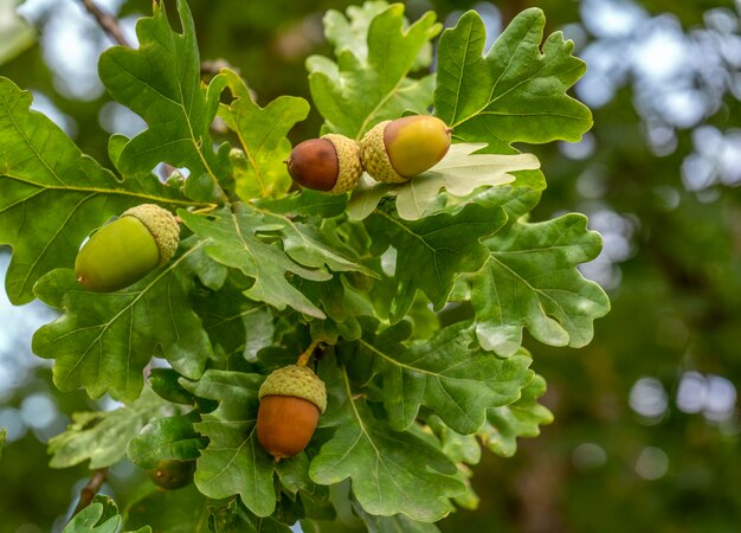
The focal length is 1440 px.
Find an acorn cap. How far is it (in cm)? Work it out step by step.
Location: (295, 385)
Endpoints: (265, 379), (326, 391)
Apparent span = √((326 − 265)² + (391 − 379)²) = 62 px
Physical span ≈ 1.7 cm
Depth = focal length × physical span ÷ apparent span = 1440 × 1.7 ÷ 62 = 39.5 cm
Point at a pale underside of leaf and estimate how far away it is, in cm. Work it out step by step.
Location: (443, 178)
Endpoints: (348, 206), (535, 156)
Apparent span = √((535 − 348)² + (206 − 156)²) = 194 px
Physical span ≈ 5.2 cm
Depth = focal length × physical span ÷ apparent span = 1440 × 5.2 ÷ 194 = 38.6 cm
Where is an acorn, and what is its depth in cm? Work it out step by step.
Location: (127, 249)
Endpoints: (77, 280), (174, 218)
Apparent span = √((174 − 77)² + (280 − 218)²) = 115 px
Physical span ≈ 3.0 cm
Depth = focal length × physical span ÷ apparent span = 1440 × 3.0 ÷ 115 = 37.6 cm
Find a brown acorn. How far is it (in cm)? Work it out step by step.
Location: (289, 410)
Endpoints: (276, 460), (302, 366)
Apparent span = √((302 − 276)² + (460 − 366)²) = 98 px
Physical span ≈ 2.6 cm
Depth = focal length × physical span ÷ apparent span = 1440 × 2.6 ÷ 98 = 38.2 cm
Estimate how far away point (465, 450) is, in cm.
45.9
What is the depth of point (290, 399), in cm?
38.6
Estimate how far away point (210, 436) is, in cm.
38.4
